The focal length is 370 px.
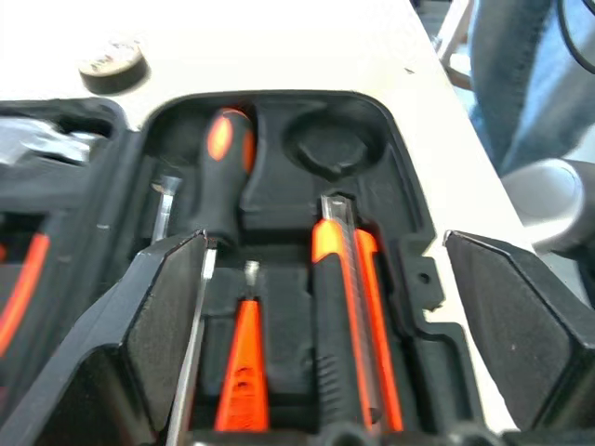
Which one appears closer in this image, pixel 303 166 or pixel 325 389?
pixel 325 389

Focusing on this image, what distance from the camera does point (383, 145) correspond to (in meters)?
0.193

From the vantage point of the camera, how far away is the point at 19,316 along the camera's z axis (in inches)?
5.50

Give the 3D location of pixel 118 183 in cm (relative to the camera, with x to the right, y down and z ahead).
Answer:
(-8.6, -2.0, 17.5)

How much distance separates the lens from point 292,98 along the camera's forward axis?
19.7cm

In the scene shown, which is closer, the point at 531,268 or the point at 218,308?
the point at 531,268

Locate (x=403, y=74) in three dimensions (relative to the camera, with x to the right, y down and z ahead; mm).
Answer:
(75, -107, 259)

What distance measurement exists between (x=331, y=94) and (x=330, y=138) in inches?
0.93

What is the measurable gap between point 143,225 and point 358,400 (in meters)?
0.122

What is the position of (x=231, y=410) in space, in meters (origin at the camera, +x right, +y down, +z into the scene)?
(-0.023, 0.063, 0.124)

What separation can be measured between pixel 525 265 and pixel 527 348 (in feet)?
0.053

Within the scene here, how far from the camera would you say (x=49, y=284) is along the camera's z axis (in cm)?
14.6

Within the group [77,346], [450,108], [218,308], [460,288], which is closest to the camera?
[77,346]

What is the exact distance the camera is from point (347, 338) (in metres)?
0.131

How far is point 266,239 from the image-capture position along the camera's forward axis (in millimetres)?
171

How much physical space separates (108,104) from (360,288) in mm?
172

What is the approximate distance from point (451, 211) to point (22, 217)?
0.707 feet

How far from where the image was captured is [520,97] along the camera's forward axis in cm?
77.7

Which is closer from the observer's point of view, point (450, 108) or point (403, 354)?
point (403, 354)

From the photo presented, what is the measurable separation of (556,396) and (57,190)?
0.205m

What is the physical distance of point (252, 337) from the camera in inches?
5.45

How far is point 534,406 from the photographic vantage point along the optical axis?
66mm

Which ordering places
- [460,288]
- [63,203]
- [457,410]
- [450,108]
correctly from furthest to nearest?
[450,108] > [63,203] > [457,410] > [460,288]
